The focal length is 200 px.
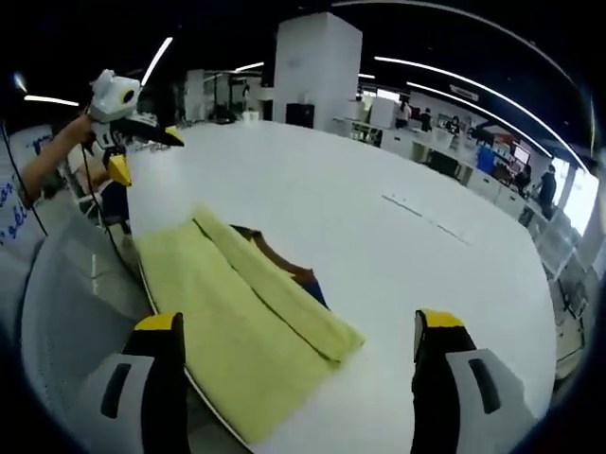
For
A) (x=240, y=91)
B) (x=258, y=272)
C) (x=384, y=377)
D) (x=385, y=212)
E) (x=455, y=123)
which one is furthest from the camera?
(x=240, y=91)

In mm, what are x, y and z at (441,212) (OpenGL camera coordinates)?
(425, 47, -488)

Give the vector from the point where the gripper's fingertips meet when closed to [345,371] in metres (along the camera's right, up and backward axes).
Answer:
(0.039, -0.101, -0.046)

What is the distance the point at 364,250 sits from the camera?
13.34 inches

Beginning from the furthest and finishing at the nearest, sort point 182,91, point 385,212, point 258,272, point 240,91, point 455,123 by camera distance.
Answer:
point 240,91, point 182,91, point 455,123, point 385,212, point 258,272

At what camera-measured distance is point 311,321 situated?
0.212 meters

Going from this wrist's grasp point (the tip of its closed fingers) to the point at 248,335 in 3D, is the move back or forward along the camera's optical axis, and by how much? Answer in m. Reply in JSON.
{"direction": "forward", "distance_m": 0.070}

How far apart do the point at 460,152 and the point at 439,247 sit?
213.0cm

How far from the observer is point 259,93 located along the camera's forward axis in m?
3.073

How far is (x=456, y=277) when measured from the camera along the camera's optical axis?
287 millimetres

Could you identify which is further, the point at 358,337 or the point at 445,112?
the point at 445,112

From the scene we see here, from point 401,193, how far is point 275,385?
0.586 metres

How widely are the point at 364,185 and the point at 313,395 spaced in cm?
54.0

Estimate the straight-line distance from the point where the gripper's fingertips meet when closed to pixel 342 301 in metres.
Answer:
0.139

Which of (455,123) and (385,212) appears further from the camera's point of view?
(455,123)

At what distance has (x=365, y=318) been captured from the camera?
0.758 feet

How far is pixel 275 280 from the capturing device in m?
0.253

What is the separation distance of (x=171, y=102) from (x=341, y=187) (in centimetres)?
578.7

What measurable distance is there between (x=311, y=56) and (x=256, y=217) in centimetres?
301.8

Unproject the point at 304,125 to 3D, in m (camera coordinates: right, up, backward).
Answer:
(0.074, 1.441, -2.551)

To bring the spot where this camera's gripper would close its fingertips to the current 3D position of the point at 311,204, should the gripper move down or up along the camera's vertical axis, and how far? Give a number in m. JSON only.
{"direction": "up", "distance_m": 0.108}

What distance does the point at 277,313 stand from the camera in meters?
0.223

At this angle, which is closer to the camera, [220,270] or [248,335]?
[248,335]

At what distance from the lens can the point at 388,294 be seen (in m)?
0.262

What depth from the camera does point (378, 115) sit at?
80.21 inches

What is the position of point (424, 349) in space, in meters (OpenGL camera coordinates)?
(0.058, -0.056, -0.067)

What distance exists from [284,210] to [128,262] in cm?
33.5
